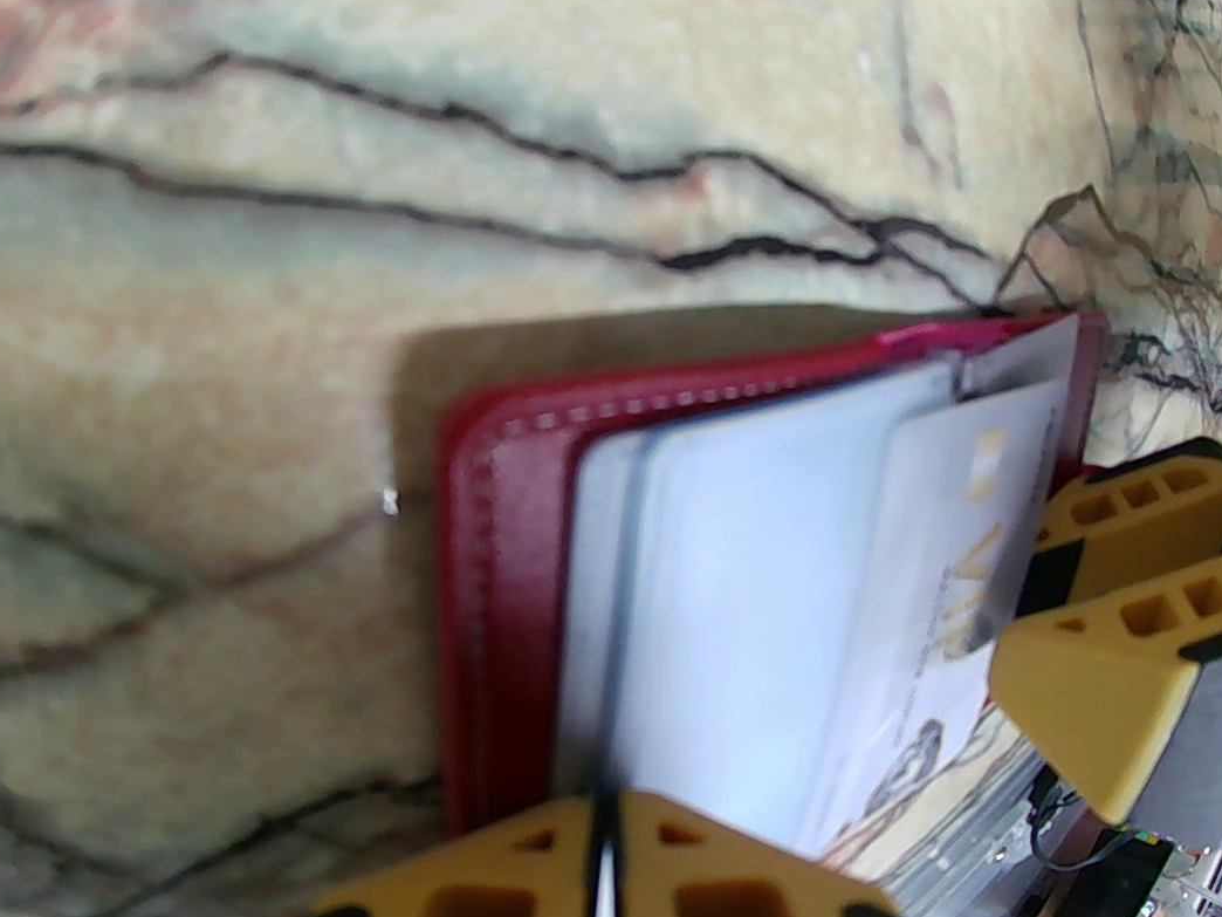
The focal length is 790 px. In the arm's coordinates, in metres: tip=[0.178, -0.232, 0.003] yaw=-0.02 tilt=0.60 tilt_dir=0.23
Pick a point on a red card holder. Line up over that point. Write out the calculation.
Red card holder: pixel (510, 450)
Going straight down, the gripper lands at: (560, 791)
Gap right in the image ≈ -0.008 m
Gap up in the image ≈ 0.050 m
Image right, in the arm's axes = (cos(yaw), sin(yaw)) = (cos(-0.02), sin(-0.02)) = (1.000, -0.020)
Image up, in the arm's axes = (-sin(yaw), cos(yaw)) = (0.020, 1.000)
Move = gap right * image right + gap up * image up = -0.008 * (1.000, -0.020) + 0.050 * (0.020, 1.000) = (-0.007, 0.050) m
Target = tip + move = (0.178, -0.232) + (-0.007, 0.050) = (0.171, -0.182) m
Length of the move = sqrt((-0.007)^2 + 0.050^2) = 0.050 m
Lined up to begin with (within 0.02 m)? 0.050 >= 0.02, so no
